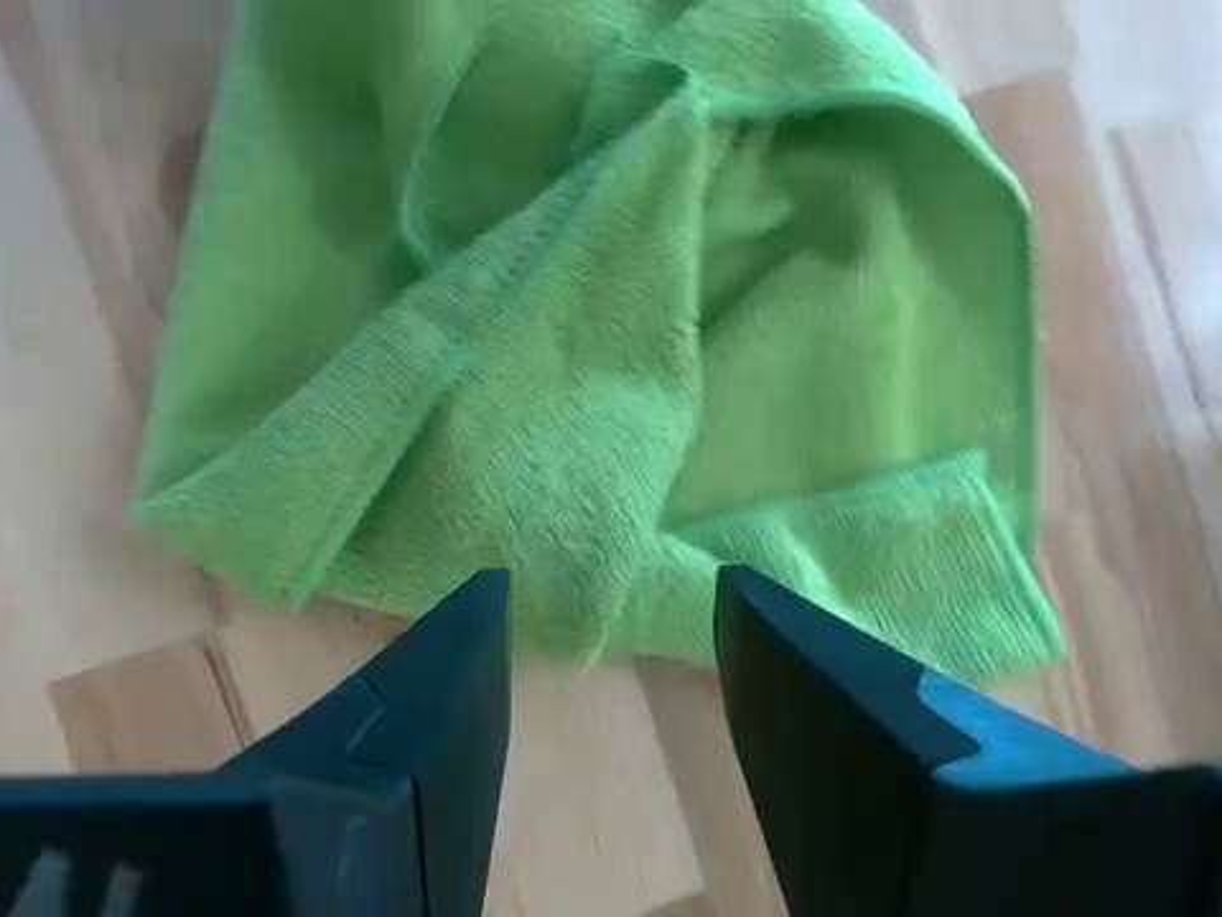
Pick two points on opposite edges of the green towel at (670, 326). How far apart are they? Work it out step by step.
True span ~ 22.1 cm
Edges: (177, 301), (1031, 346)
Span in pixels = sqrt((1031 - 177)**2 + (346 - 301)**2) = 855 px
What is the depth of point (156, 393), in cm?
19.2
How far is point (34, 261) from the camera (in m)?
0.19
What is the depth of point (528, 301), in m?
0.17
